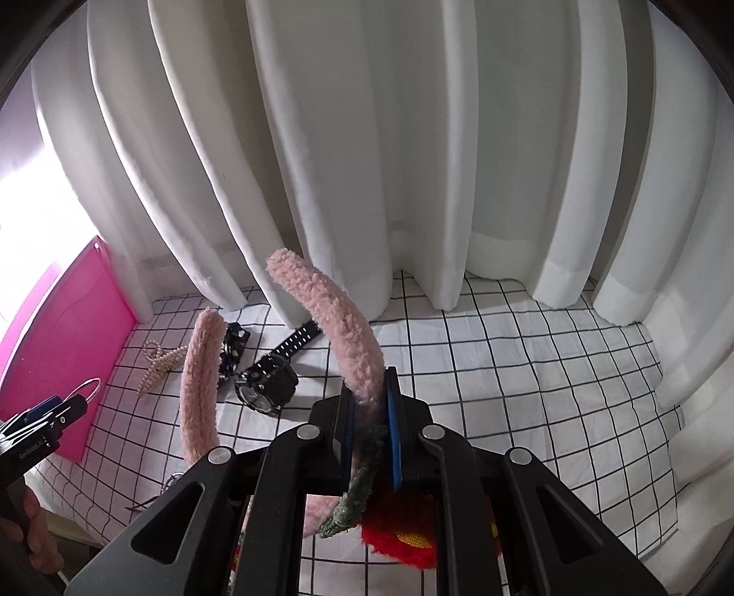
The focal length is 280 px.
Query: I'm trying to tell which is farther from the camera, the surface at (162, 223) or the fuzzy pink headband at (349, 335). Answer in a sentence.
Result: Of the surface at (162, 223) and the fuzzy pink headband at (349, 335), the more remote from the camera is the surface at (162, 223).
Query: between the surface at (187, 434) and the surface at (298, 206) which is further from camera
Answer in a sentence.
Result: Given the surface at (187, 434) and the surface at (298, 206), the farther one from the lens is the surface at (298, 206).
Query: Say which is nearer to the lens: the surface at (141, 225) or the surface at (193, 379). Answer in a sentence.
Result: In the depth comparison of the surface at (141, 225) and the surface at (193, 379), the closer one is the surface at (193, 379).
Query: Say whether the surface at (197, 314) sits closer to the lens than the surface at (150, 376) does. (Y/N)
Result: N
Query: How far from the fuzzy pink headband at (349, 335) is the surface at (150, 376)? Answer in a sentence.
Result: The real-world distance between the surface at (150, 376) and the fuzzy pink headband at (349, 335) is approximately 34.7 cm.
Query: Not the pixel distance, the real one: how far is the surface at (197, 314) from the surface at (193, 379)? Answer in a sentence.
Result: The vector from the surface at (197, 314) to the surface at (193, 379) has a length of 34.7 cm.
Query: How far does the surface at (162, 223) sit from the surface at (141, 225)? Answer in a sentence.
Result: From the surface at (141, 225) to the surface at (162, 223) it is 15.0 cm.
